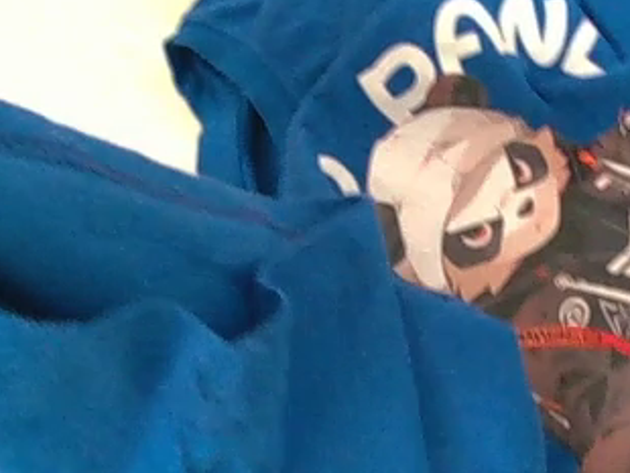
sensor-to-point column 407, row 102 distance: 309 mm.
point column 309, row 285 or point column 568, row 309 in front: Point column 309, row 285.
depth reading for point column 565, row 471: 246 mm.
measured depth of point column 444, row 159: 309 mm.
